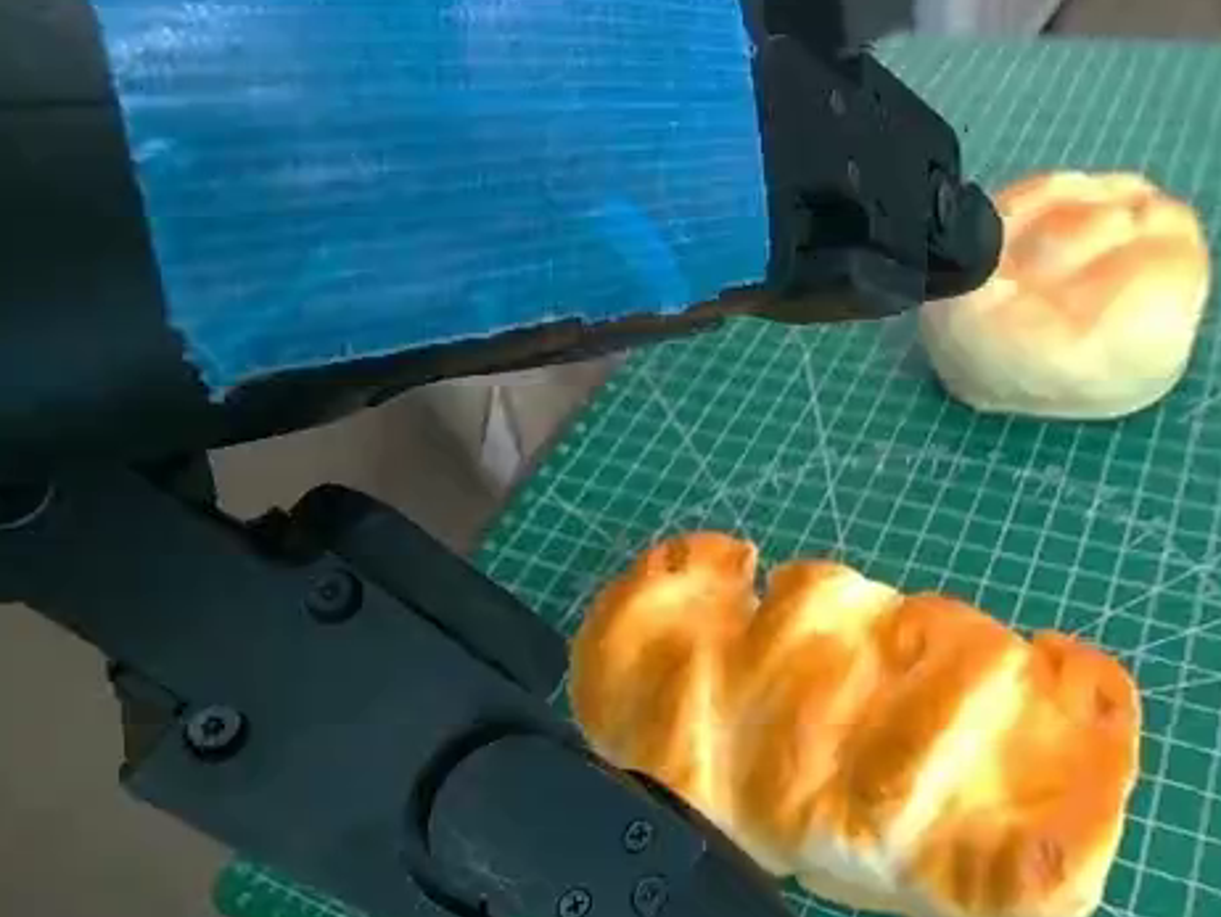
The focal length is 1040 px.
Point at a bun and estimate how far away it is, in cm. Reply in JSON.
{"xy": [913, 759], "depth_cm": 18.6}
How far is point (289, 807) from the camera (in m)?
0.08
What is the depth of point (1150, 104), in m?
0.38
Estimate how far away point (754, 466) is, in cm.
28.9
